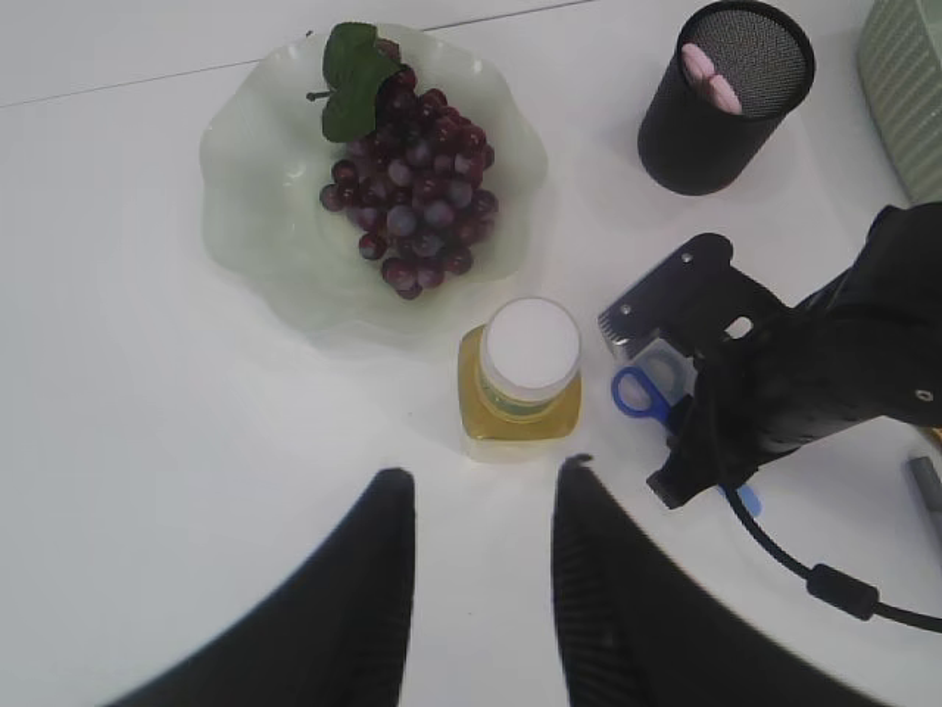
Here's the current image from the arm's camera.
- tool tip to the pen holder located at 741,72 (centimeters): 40.8
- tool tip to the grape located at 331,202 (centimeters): 40.1
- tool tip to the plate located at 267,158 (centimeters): 42.7
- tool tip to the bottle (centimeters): 16.0
